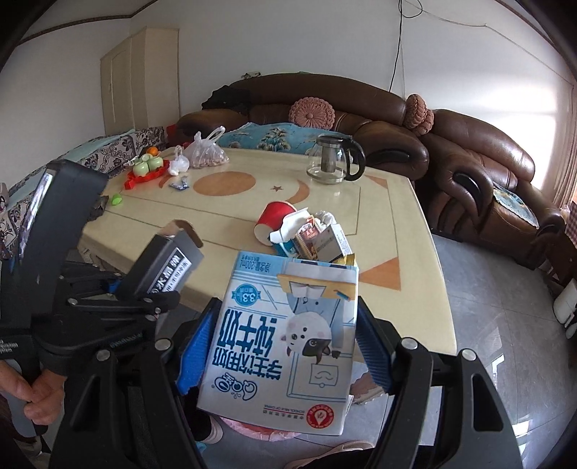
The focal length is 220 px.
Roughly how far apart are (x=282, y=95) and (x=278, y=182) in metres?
1.46

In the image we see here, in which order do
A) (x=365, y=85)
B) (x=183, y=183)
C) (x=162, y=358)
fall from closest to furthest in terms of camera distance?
(x=162, y=358), (x=183, y=183), (x=365, y=85)

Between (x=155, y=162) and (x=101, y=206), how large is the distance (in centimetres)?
29.9

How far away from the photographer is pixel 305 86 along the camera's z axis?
5.135 feet

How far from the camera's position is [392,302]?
34.8 centimetres

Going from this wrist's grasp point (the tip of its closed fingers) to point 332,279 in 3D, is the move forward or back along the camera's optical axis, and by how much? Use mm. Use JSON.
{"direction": "back", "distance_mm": 23}

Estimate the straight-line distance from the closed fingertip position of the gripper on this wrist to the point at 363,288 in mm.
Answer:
283

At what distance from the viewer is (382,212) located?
1.915ft

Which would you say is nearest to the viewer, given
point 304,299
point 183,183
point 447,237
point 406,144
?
point 304,299

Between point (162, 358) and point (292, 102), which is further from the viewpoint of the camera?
point (292, 102)

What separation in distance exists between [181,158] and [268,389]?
33.79 inches

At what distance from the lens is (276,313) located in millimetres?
98

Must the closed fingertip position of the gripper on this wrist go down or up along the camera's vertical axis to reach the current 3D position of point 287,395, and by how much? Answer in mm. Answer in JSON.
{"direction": "down", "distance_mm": 26}

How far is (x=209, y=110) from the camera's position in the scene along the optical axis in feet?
5.10

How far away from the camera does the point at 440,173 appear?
1.08 m

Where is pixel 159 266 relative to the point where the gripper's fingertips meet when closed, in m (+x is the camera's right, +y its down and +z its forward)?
(-0.106, -0.017, 0.035)

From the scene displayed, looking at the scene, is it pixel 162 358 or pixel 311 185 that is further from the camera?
pixel 311 185

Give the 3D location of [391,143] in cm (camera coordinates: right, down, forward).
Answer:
(61.5, -57.6, 108.1)

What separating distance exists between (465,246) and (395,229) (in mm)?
1265

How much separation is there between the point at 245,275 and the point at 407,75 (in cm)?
230.9

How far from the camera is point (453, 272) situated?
1047 mm

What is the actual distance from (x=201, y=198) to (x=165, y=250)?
48.1 centimetres

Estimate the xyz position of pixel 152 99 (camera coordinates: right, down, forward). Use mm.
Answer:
(-1605, -1743, 1896)

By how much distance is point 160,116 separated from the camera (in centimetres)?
213.3

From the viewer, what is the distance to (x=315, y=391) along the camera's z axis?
75mm

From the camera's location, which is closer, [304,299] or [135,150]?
[304,299]

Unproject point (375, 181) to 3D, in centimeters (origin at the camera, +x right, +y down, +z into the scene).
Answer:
(33.6, -23.2, 75.8)
